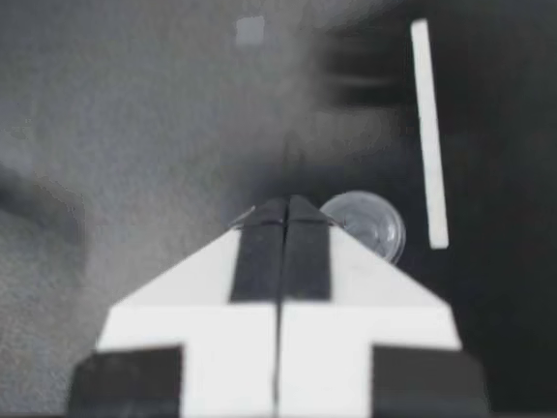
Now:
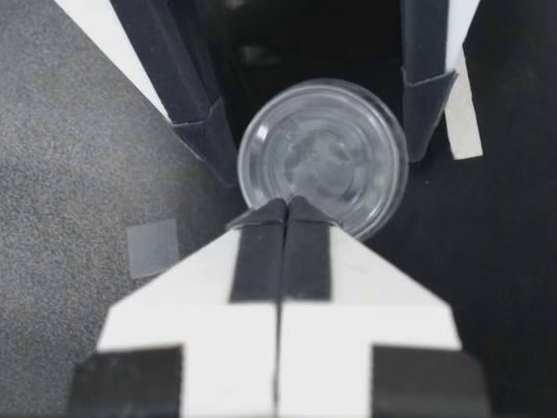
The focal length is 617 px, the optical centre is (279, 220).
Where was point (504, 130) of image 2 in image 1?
[461, 230]
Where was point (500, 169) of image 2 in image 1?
[457, 252]
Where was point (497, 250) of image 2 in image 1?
[450, 297]
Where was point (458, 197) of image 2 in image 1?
[431, 264]
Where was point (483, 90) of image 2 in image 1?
[452, 206]
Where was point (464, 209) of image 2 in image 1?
[434, 271]
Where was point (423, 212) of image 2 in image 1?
[410, 270]
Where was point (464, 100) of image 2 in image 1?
[441, 210]
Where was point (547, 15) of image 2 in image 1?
[493, 171]
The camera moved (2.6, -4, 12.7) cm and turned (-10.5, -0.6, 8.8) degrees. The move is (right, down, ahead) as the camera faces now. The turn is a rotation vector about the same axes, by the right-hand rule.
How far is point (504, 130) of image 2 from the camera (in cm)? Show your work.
In image 1: (461, 230)
Lens distortion: small
Corrected for the turn = (461, 230) rotated by (10.5, 0.6, -8.8) degrees = (462, 87)
Disparity in y = 87 - 130 = -43 px
Pixels from centre = 87 - 220 = -133 px
Depth = (focal length * move down - pixels from centre * move ahead) / disparity = (617 * (-4) - (-133) * 12.7) / (-43) = (-2468 - (-1689.1)) / (-43) = -778.9 / (-43) = 18.1 cm
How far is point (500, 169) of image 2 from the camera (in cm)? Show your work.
In image 1: (457, 252)
Lens distortion: small
Corrected for the turn = (457, 252) rotated by (10.5, 0.6, -8.8) degrees = (460, 110)
Disparity in y = 110 - 169 = -59 px
Pixels from centre = 110 - 220 = -110 px
Depth = (focal length * move down - pixels from centre * move ahead) / disparity = (617 * (-4) - (-110) * 12.7) / (-59) = (-2468 - (-1397)) / (-59) = -1071 / (-59) = 18.2 cm
